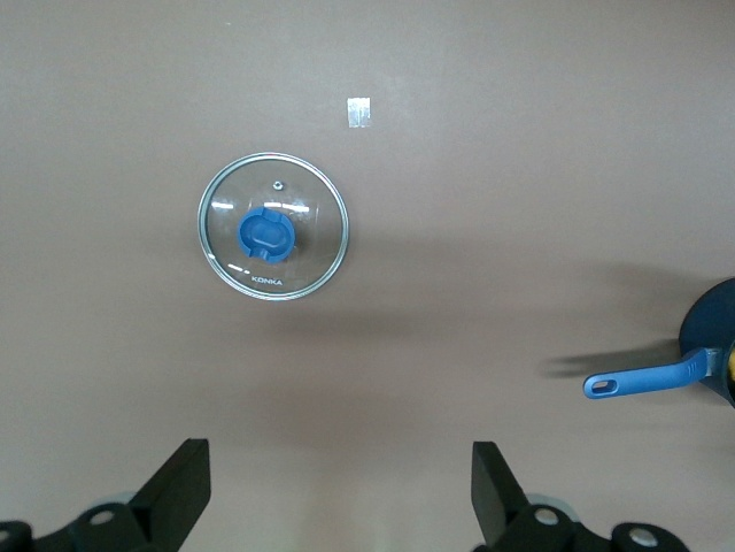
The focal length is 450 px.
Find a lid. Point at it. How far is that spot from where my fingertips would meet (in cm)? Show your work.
Where the fingertips would meet: pixel (343, 449), depth ≈ 16.4 cm
Lid: pixel (273, 229), depth ≈ 46.8 cm
Ahead = object depth - fingertip depth = 46.8 - 16.4 = 30.4 cm
Right of the fingertips ≈ -9.2 cm
Down from the fingertips ≈ -11.6 cm
Distance = √(ahead² + right² + down²) = √(30.4² + (-9.2)² + (-11.6)²) = 33.8 cm
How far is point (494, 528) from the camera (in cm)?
12.1
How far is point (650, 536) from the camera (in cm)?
9.4
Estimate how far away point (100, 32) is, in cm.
46.0
